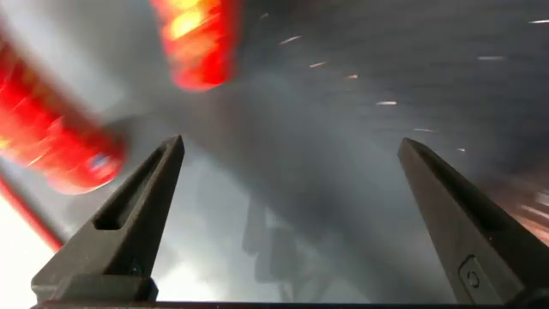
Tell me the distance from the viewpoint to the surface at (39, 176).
Roughly 28.6 cm from the viewpoint.
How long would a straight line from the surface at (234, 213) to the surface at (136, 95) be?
About 18.9 cm.
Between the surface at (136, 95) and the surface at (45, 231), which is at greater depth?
The surface at (136, 95) is deeper.
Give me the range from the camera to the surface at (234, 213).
Maybe 29.1 cm.
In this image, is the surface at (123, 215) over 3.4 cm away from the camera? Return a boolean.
true
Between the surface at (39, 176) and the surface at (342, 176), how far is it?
I'd say 32.2 cm.
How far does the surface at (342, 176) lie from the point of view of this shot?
Looks like 32.3 cm.
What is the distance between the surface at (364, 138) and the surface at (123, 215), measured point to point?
Best guess: 31.0 cm.
